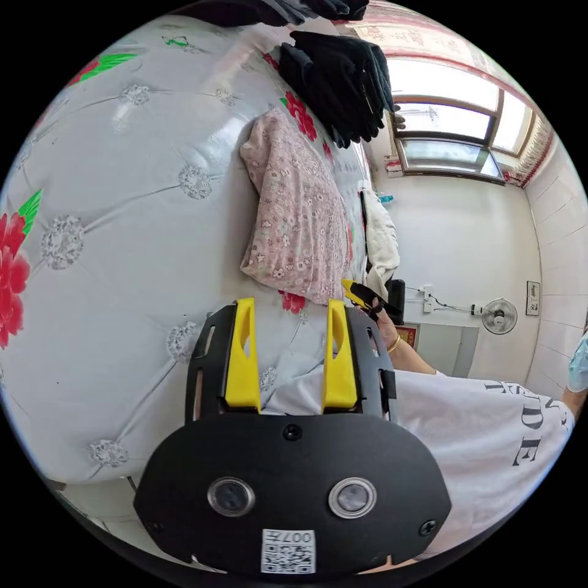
[INFO] nearest to cam (point [414, 186]|point [331, 391]): point [331, 391]
[INFO] nearest to cam (point [298, 179]|point [410, 296]): point [298, 179]
[INFO] nearest to cam (point [159, 342]|point [286, 229]): point [159, 342]
[INFO] measured depth of point [241, 231] (mm): 175
